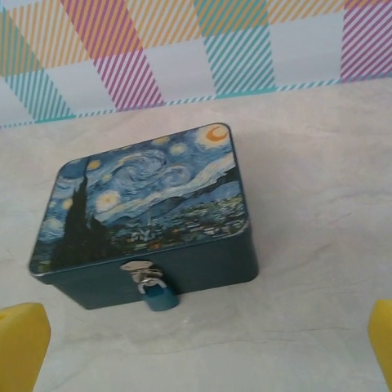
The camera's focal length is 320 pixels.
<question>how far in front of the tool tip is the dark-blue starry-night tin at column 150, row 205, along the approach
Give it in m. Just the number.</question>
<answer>0.157</answer>
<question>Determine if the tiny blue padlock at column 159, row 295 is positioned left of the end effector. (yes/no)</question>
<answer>Yes.</answer>
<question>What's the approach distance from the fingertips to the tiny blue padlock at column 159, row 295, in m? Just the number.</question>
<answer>0.128</answer>
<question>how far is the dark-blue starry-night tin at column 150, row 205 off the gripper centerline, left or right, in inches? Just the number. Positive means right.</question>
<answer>-1.7</answer>
